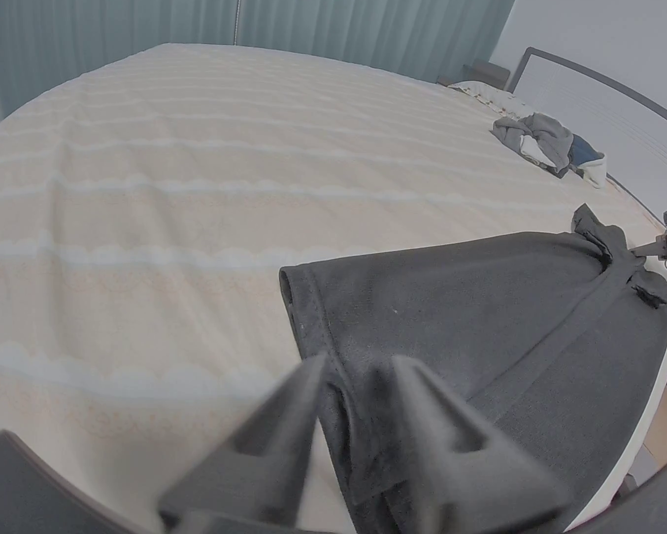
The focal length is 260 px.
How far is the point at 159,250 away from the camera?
0.15 metres

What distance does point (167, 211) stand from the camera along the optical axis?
0.17 m

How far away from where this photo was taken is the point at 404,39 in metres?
1.12

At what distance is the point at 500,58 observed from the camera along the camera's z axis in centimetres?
118.9

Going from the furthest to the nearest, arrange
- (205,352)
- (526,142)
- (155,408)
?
(526,142)
(205,352)
(155,408)

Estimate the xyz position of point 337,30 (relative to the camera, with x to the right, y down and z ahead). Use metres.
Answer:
(-0.009, -1.276, 1.044)

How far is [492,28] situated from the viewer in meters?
1.09

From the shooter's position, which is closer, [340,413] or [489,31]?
[340,413]

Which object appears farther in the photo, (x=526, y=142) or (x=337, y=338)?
(x=526, y=142)

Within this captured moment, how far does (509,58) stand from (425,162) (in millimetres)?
1833

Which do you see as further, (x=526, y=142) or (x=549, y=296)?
(x=526, y=142)

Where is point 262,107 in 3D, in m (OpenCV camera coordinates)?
(-0.110, -0.229, 0.327)

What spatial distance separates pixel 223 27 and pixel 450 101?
120.2cm

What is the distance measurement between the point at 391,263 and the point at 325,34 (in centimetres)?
153.8

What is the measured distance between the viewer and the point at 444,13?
39.42 inches

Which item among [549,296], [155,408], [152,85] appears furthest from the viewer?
[152,85]

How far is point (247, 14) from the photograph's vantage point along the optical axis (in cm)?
88.9

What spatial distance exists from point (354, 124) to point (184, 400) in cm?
38.1

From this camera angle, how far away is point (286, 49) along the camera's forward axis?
1.09 metres

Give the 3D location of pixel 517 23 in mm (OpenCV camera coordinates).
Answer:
(1233, -1612, 974)

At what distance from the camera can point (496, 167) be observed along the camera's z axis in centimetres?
38.2

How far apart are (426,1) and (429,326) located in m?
1.82

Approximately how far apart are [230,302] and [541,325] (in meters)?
0.20
